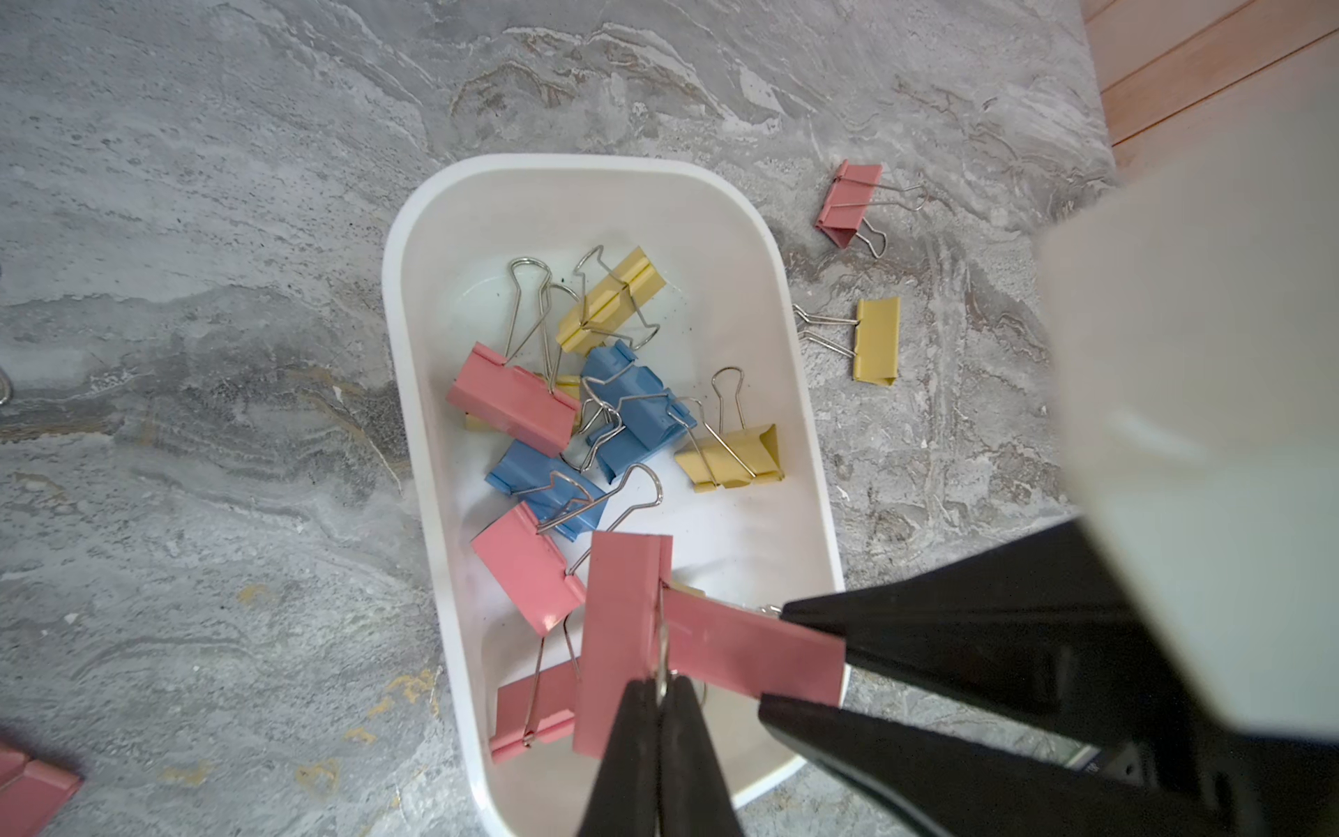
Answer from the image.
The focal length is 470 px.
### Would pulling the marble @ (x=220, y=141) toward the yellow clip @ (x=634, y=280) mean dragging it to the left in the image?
no

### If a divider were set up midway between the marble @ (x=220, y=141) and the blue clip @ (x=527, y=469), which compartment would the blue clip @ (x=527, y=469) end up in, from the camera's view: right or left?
right

